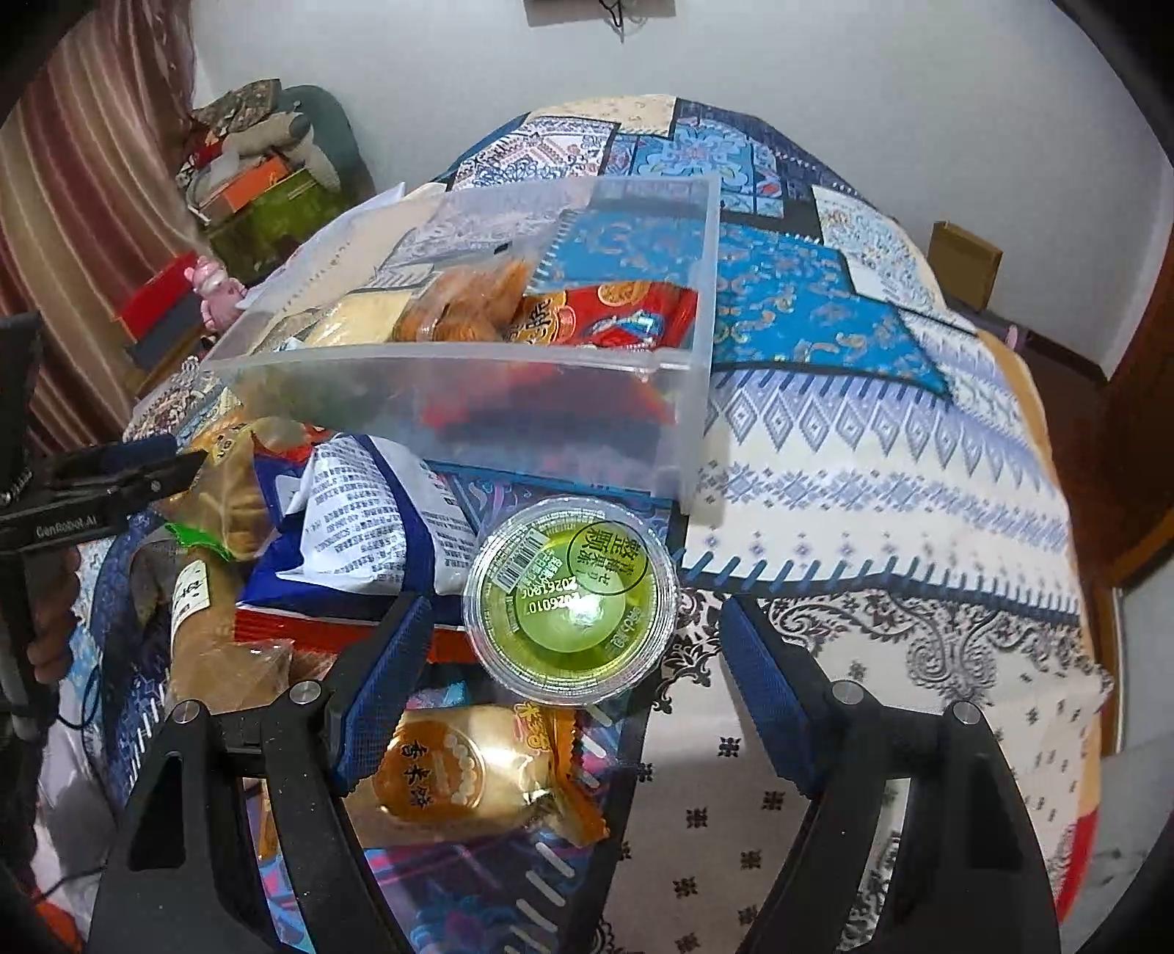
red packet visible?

yes

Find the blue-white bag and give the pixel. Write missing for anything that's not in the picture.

(x=360, y=522)

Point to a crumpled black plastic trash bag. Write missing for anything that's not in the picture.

missing

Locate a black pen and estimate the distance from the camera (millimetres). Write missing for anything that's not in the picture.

missing

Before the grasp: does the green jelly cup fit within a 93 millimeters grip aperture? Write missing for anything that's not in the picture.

yes

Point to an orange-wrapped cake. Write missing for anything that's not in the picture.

(x=470, y=771)

